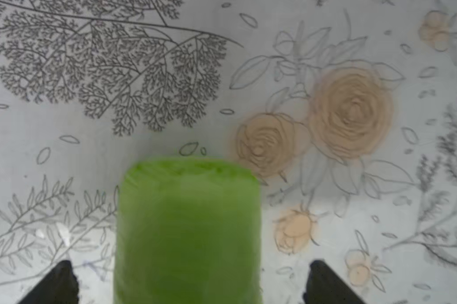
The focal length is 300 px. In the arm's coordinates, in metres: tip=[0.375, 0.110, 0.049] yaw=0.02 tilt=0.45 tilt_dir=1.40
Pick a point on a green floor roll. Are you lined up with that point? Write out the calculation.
Green floor roll: at (186, 209)
Going straight down, the gripper lands at: (192, 277)
Gap right in the picture ≈ -0.003 m
Gap up in the picture ≈ 0.023 m
Picture right, in the arm's axes = (cos(yaw), sin(yaw)) = (cos(0.02), sin(0.02)) = (1.000, 0.020)
Picture up, in the arm's axes = (-sin(yaw), cos(yaw)) = (-0.020, 1.000)
Move = gap right × picture right + gap up × picture up = -0.003 × (1.000, 0.020) + 0.023 × (-0.020, 1.000) = (-0.003, 0.023) m
Goal = tip + move = (0.375, 0.110) + (-0.003, 0.023) = (0.372, 0.133) m
Distance to move = √((-0.003)² + 0.023²) = 0.023 m
Lined up (within 0.02 m)? 0.023 ≥ 0.02, so no
